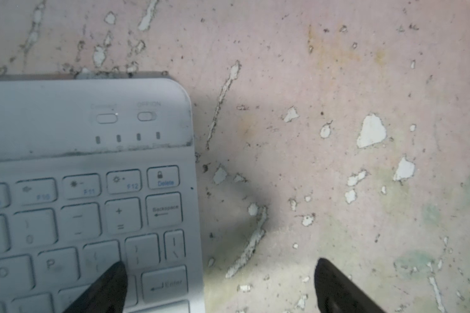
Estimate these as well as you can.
The white keyboard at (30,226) lies roughly 8.1 centimeters from the fingertips.
